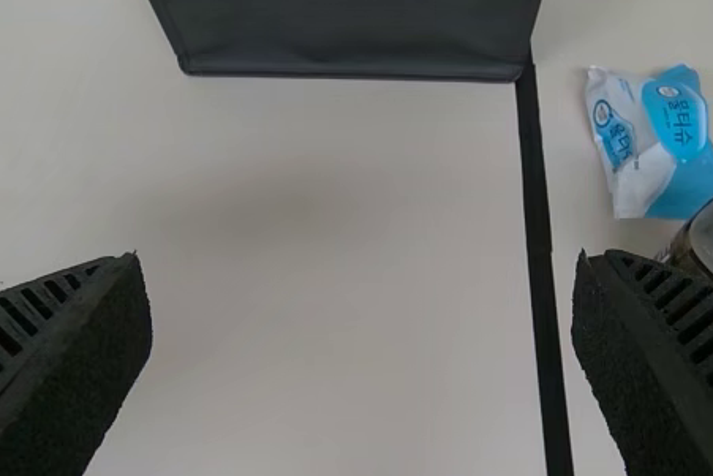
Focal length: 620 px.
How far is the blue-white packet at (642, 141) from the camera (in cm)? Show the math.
Physical size ≈ 7.9 cm
Endpoints: (600, 153), (707, 125)
Apparent size = √((707 - 600)² + (153 - 125)²) = 111 px
Distance = focal length × physical size / apparent size = 620 × 7.9 / 111 = 44.1 cm
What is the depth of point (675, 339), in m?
0.09
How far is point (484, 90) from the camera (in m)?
0.54
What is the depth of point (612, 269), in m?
0.10
